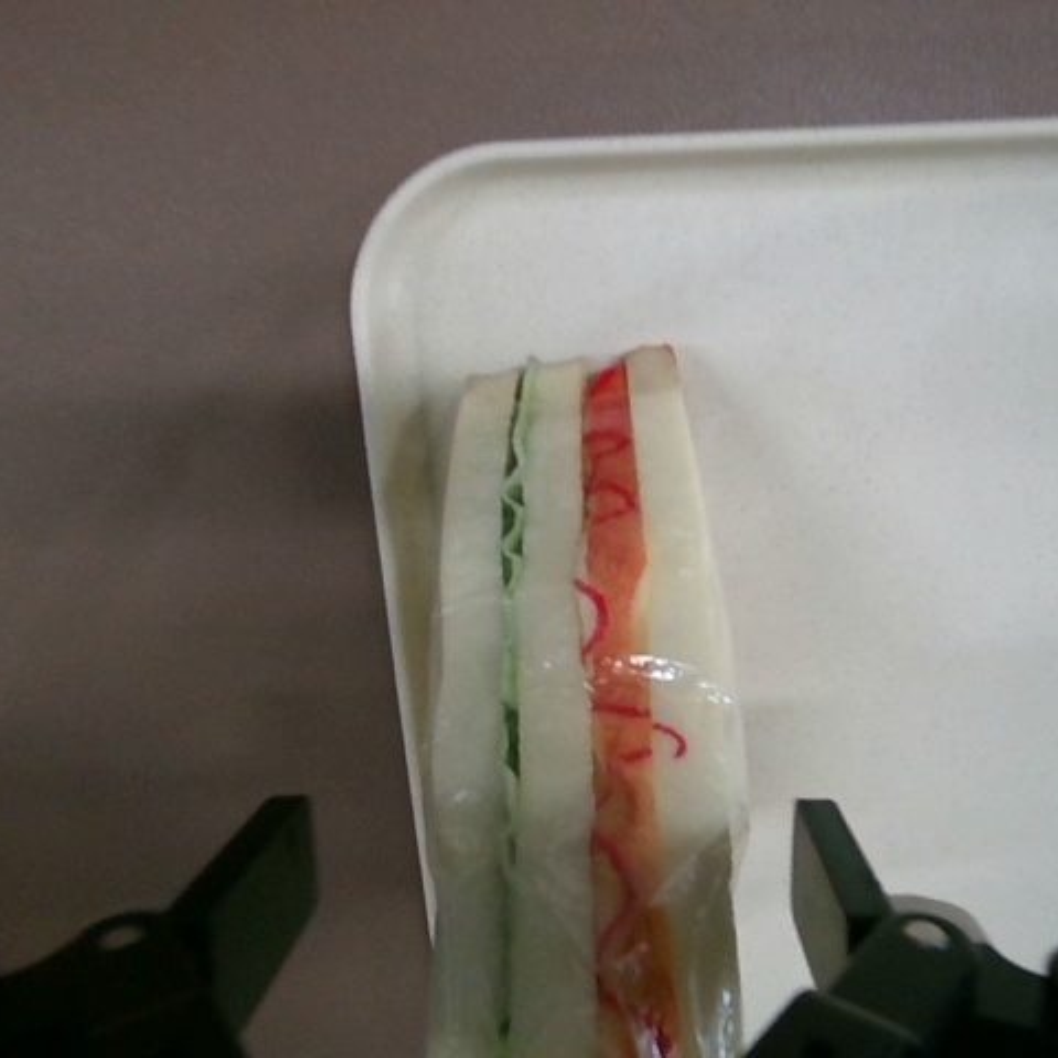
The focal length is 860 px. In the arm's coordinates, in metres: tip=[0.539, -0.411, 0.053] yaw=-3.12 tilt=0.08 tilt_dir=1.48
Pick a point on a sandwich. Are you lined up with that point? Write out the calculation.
Sandwich: at (585, 706)
Where the gripper would land: (559, 814)
Gap right in the image ≈ 0.006 m
Gap up in the image ≈ 0.031 m
Image right, in the arm's axes = (cos(yaw), sin(yaw)) = (cos(-3.12), sin(-3.12)) = (-1.000, -0.022)
Image up, in the arm's axes = (-sin(yaw), cos(yaw)) = (0.022, -1.000)
Move = gap right × image right + gap up × image up = 0.006 × (-1.000, -0.022) + 0.031 × (0.022, -1.000) = (-0.005, -0.031) m
New position = tip + move = (0.539, -0.411) + (-0.005, -0.031) = (0.534, -0.442) m
Length of the move = √((-0.005)² + (-0.031)²) = 0.031 m
Lined up (within 0.02 m)? 0.031 ≥ 0.02, so no
